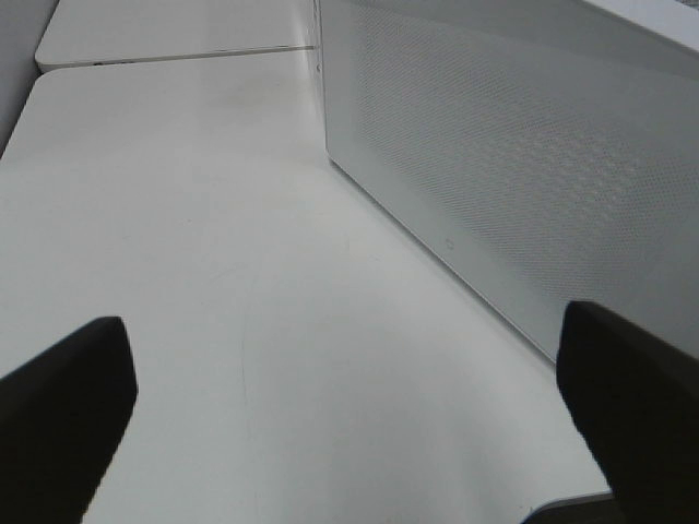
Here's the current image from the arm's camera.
depth to the point at (482,365)	0.393 metres
farther of the point at (140,412) and the point at (72,371)	the point at (140,412)
the point at (102,247) z-depth	0.482 metres
camera depth of the point at (246,57)	0.701 metres
excess range of the point at (433,358) relative to the point at (647,28)	0.170 metres
Distance (the point at (482,365), the point at (246,57))	0.504 metres
